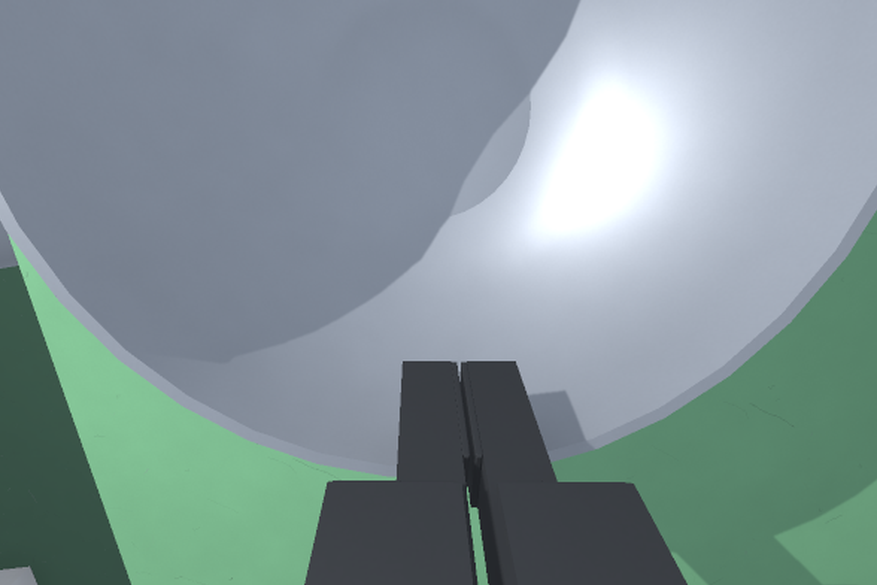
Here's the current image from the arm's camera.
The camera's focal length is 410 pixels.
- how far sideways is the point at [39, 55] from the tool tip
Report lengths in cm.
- 9.6 cm to the left
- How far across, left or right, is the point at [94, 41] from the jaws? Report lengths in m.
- 0.092 m to the left
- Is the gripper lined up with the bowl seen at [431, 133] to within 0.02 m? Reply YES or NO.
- NO
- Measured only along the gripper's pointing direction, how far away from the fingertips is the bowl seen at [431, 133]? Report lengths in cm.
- 8.3 cm
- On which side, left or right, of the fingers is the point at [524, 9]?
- right
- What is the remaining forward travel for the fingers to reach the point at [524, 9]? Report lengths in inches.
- 3.6 in
